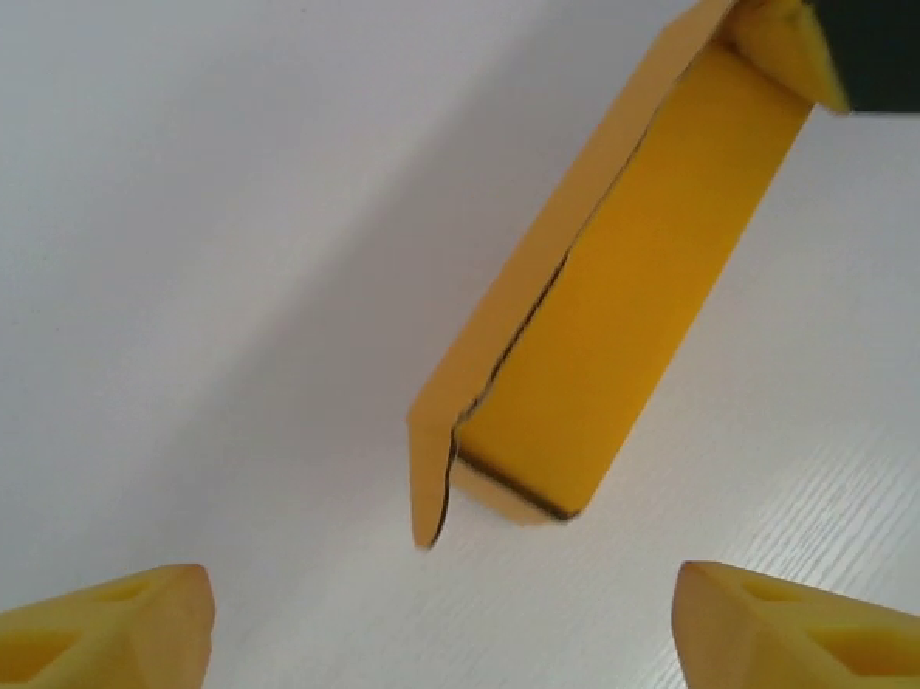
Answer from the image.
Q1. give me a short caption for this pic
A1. open cardboard piece between gripper fingers

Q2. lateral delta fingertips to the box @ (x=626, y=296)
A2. Right: 5.0 cm.

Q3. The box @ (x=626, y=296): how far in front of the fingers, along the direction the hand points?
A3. 8.0 cm.

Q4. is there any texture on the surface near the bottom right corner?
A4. yes, it has fine, faint diagonal lines a bit like wood grain.

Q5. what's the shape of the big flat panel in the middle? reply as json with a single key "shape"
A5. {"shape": "long rectangle"}

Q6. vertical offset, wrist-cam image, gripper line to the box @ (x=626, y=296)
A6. Up: 2.1 cm.

